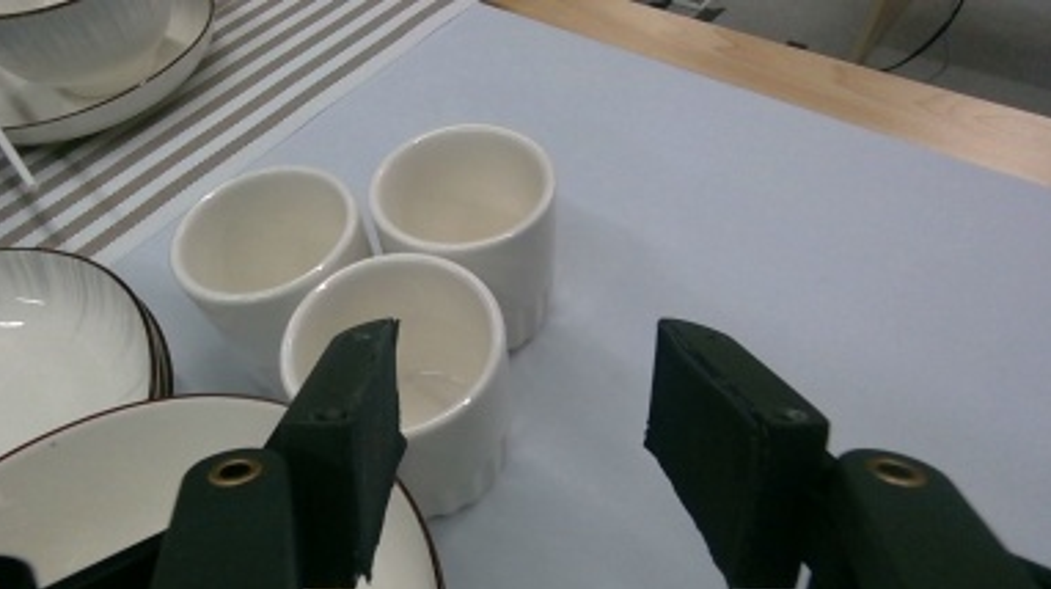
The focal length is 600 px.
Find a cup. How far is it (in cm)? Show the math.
Position in the image: (463, 185)
Edges: (396, 149), (552, 267)
Size in pixels = √((552 − 396)² + (267 − 149)²) = 196 px
Actual size ≈ 7.0 cm
Distance from the camera = focal length × actual size ÷ size in pixels = 600 × 7.0 ÷ 196 = 21.4 cm
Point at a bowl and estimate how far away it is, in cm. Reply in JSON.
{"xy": [75, 45], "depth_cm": 31.4}
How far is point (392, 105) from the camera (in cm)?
34.8
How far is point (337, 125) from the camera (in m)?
0.34
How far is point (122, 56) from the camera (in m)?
0.34
